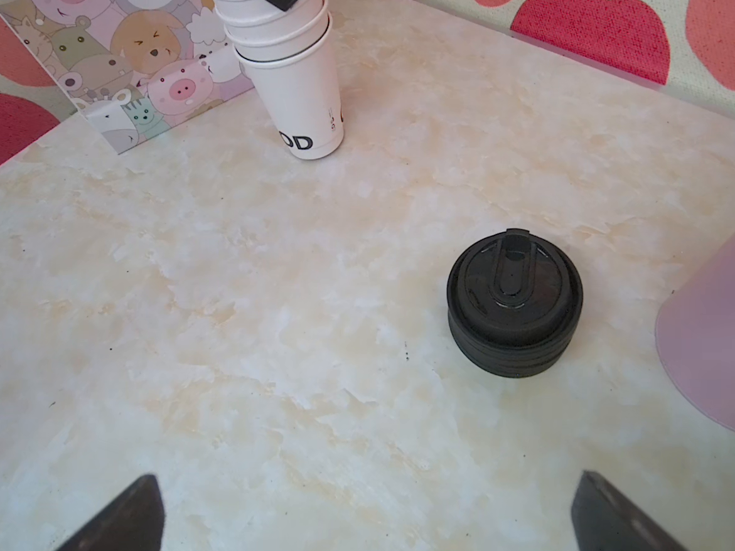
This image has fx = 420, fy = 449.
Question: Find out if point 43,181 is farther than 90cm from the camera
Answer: No.

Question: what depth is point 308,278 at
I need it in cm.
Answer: 37.0

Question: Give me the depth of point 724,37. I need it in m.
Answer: 0.384

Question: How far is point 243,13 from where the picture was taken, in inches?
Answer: 11.9

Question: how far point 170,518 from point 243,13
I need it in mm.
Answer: 341

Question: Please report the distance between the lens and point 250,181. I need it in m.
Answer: 0.433

